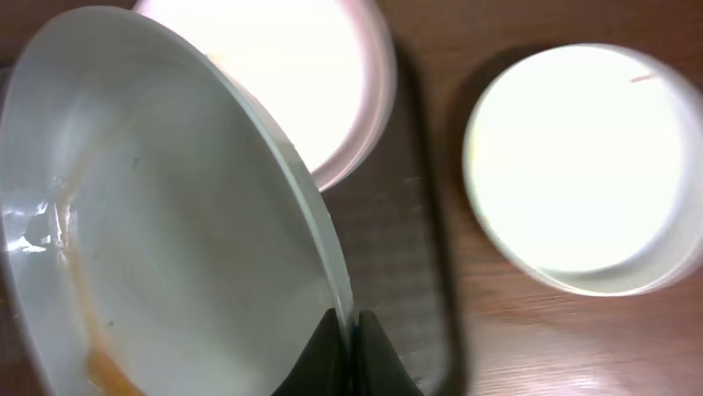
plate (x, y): (x=165, y=220)
